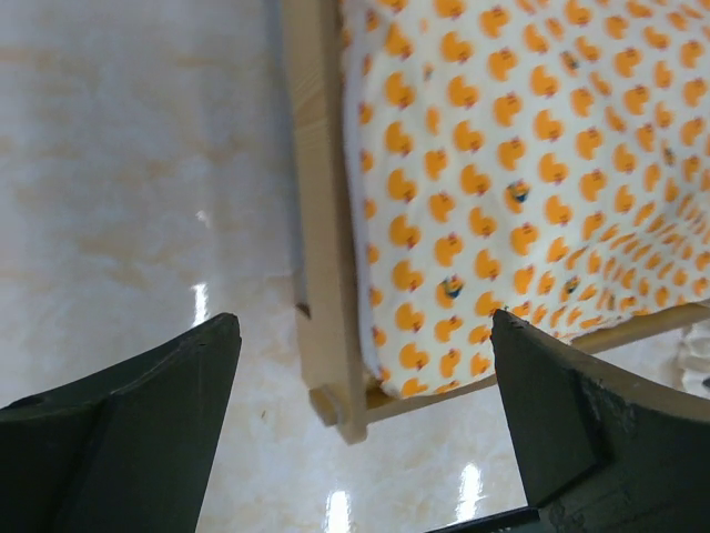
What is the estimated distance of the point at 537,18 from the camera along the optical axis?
22.9cm

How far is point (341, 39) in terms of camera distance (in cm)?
20.7

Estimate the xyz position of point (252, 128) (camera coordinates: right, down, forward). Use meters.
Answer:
(-0.076, -0.097, 0.302)

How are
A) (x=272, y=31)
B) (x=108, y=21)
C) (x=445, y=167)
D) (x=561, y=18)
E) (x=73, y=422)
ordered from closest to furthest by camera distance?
1. (x=73, y=422)
2. (x=445, y=167)
3. (x=561, y=18)
4. (x=108, y=21)
5. (x=272, y=31)

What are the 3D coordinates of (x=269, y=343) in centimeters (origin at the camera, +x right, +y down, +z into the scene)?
(-7.0, 5.8, 33.1)

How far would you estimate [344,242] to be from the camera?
224 millimetres

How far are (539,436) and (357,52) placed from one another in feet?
0.586

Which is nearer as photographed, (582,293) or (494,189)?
(494,189)

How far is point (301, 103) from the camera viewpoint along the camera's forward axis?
23.6 cm

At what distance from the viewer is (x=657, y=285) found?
12.94 inches

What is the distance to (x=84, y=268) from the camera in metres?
0.275

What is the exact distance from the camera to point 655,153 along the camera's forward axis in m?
0.244

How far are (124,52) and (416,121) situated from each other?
0.193m

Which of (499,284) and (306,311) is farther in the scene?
(306,311)

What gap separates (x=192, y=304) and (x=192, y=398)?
209mm

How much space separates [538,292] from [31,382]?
0.316m

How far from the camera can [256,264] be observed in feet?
1.044
